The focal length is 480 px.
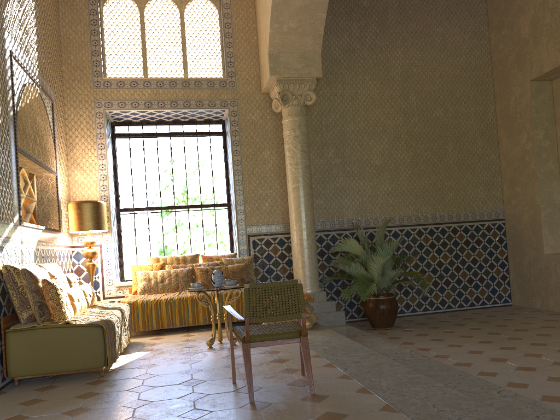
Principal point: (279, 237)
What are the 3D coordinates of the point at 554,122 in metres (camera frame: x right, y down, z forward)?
(6.68, -2.79, 11.76)

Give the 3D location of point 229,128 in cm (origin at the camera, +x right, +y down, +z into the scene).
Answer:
(-119, -258, 1153)

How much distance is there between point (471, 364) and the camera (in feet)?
23.7

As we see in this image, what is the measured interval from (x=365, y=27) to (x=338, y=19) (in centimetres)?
71

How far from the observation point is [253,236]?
1153 centimetres

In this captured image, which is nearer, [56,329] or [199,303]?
[56,329]

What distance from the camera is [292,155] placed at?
10.9 metres

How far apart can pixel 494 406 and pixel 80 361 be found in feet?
16.4

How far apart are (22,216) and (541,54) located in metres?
11.5

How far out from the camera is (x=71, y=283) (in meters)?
8.12

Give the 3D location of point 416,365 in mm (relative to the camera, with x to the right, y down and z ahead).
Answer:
(1875, 1767, 6656)

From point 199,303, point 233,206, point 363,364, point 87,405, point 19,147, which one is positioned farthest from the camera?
point 233,206

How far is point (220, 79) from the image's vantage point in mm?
11523

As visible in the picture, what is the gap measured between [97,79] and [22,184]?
364 centimetres

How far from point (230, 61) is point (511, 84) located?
7.11 meters

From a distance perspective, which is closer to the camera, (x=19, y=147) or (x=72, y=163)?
(x=19, y=147)

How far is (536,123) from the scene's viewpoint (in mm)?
11666

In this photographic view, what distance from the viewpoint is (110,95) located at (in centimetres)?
1103

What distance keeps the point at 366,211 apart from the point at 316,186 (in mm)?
1414

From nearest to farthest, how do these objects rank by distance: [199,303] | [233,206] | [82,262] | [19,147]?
1. [19,147]
2. [199,303]
3. [82,262]
4. [233,206]

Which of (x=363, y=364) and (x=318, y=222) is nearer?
(x=363, y=364)

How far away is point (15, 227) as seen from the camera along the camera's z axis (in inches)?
278

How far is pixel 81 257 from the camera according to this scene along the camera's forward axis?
10.8 meters
